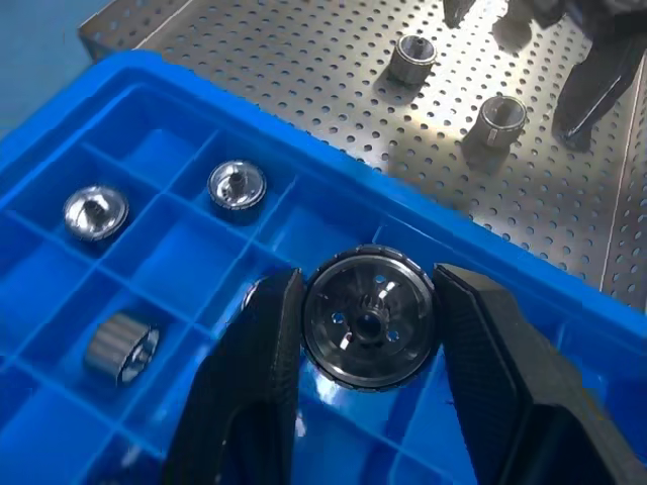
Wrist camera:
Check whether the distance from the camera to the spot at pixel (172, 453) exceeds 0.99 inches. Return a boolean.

True

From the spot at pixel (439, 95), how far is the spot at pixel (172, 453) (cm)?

34.3

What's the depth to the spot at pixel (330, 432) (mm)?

195

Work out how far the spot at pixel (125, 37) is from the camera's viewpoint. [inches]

12.1

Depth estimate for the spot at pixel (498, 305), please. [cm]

7.2

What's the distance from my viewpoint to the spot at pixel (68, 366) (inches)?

7.5

